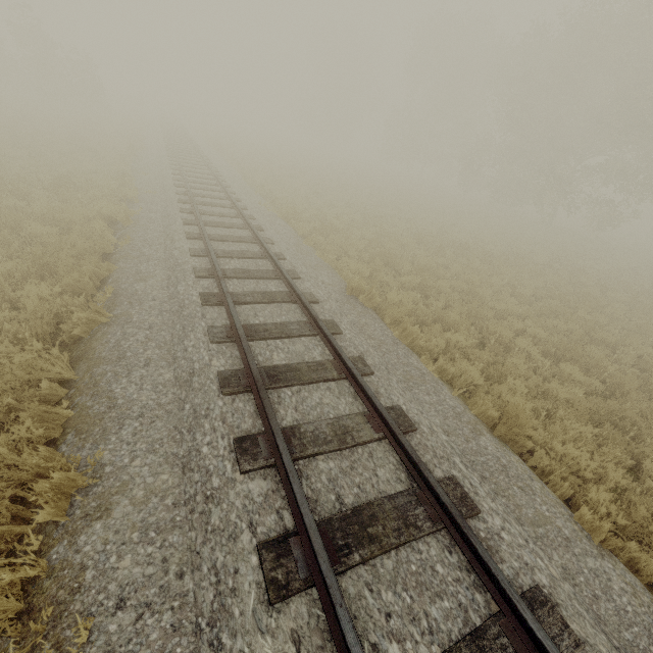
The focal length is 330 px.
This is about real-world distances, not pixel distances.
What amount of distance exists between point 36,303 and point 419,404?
6687mm

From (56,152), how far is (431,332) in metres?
19.3

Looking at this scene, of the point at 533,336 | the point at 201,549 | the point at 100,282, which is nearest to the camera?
the point at 201,549

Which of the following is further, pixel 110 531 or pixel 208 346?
pixel 208 346

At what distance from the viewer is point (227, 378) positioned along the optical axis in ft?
15.5

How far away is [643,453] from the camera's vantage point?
5.99 metres

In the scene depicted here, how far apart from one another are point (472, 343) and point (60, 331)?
8.62 m

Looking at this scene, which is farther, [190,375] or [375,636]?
[190,375]

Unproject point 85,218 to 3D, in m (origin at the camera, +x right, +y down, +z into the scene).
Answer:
(-6.99, -3.12, 9.45)

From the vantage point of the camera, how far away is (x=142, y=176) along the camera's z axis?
1463 cm

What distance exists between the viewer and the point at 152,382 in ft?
15.2

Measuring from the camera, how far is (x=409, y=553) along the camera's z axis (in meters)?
3.26

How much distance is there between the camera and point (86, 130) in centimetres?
2153

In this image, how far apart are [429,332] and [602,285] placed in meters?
12.2

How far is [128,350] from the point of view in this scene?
5094 millimetres

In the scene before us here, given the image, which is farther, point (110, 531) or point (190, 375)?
point (190, 375)

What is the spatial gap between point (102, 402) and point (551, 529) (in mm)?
5853

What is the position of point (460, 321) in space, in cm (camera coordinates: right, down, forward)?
(344, -12, 838)

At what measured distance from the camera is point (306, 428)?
425 centimetres

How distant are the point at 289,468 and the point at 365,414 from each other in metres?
1.52

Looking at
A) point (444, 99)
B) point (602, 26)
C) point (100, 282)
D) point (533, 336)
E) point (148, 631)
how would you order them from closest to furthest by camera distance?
point (148, 631), point (100, 282), point (533, 336), point (602, 26), point (444, 99)
